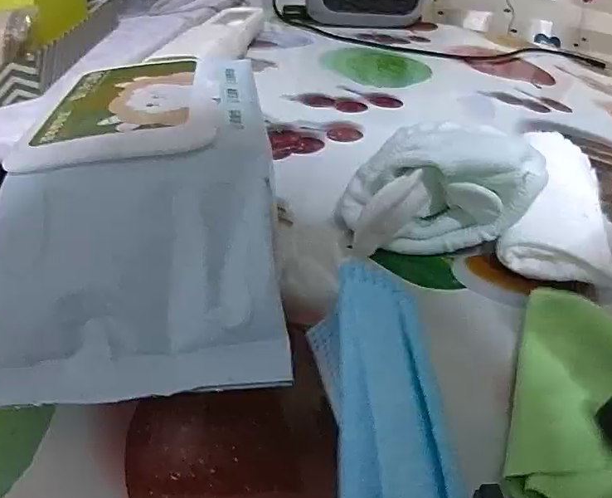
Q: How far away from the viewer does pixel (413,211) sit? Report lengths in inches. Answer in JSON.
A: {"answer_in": 6.5}
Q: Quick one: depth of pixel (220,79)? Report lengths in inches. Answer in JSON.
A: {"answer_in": 7.2}
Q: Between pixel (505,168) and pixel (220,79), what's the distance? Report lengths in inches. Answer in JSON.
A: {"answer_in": 4.2}
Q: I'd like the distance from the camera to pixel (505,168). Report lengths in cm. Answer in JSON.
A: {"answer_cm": 16.2}
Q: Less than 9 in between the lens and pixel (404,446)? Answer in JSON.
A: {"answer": true}
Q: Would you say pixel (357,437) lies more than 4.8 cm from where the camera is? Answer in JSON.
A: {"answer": true}
